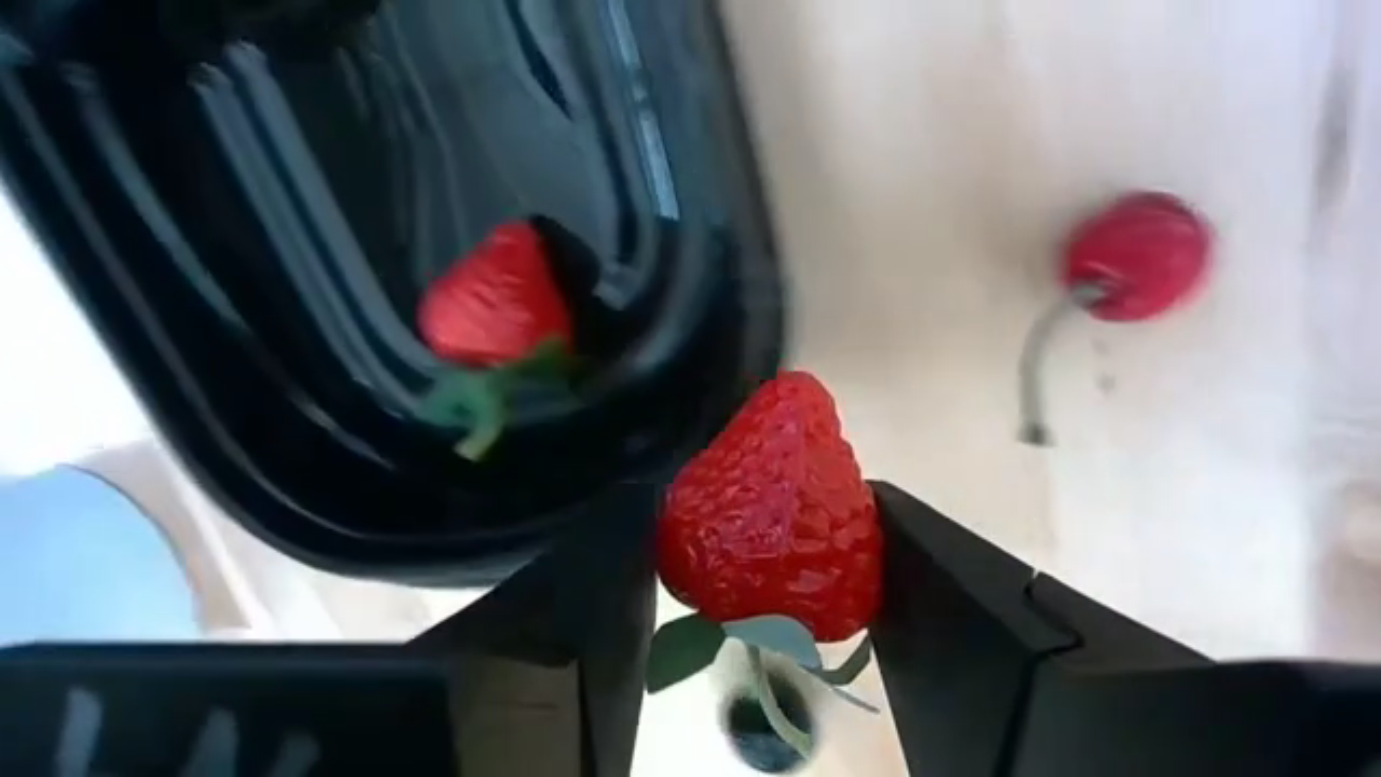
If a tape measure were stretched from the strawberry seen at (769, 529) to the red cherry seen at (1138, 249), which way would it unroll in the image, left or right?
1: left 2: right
2
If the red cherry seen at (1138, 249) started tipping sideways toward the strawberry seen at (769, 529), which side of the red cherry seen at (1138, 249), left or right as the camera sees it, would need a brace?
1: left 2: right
1
